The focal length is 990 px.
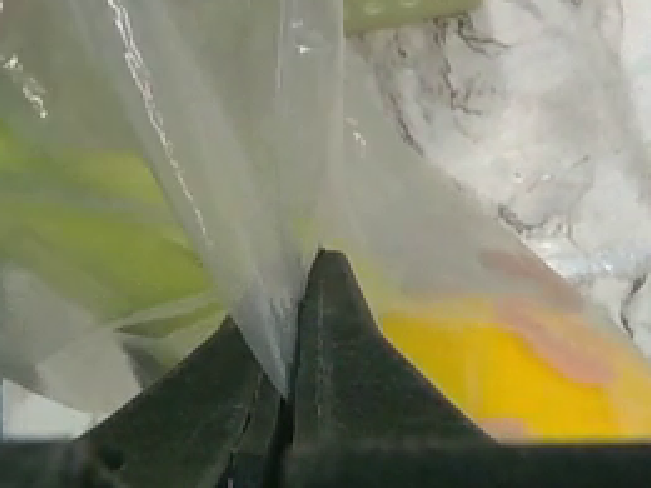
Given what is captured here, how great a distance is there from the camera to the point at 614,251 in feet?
1.190

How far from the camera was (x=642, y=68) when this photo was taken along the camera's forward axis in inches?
15.12

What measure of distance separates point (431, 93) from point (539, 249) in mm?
78

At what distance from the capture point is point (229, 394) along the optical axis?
3.67 inches

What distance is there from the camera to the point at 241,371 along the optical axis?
0.323 ft

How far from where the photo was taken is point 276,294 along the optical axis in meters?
0.123

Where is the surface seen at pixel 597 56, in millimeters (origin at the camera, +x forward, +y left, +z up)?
(389, -110, 76)

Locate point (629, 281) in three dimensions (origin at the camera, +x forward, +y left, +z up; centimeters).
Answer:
(35.9, -11.1, -1.3)

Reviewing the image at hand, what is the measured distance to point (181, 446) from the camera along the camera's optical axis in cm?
8.0

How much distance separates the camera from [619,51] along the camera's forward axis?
0.388 metres

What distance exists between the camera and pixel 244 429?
3.30 inches

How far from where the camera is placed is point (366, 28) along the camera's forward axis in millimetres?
403

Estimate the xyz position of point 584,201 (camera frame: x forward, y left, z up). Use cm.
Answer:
(37.1, -9.8, 1.6)
